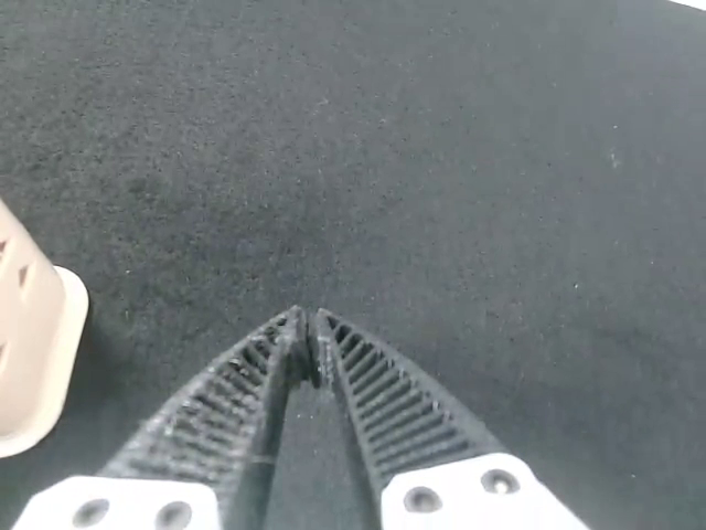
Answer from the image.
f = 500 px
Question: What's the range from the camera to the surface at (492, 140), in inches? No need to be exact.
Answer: 10 inches

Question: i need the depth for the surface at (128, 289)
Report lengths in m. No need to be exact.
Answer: 0.21 metres

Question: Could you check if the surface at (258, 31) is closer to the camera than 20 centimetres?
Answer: no

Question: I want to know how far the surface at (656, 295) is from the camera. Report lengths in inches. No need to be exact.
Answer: 9 inches

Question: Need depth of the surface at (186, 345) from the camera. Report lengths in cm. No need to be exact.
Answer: 20 centimetres

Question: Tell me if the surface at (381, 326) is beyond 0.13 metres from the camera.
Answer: yes

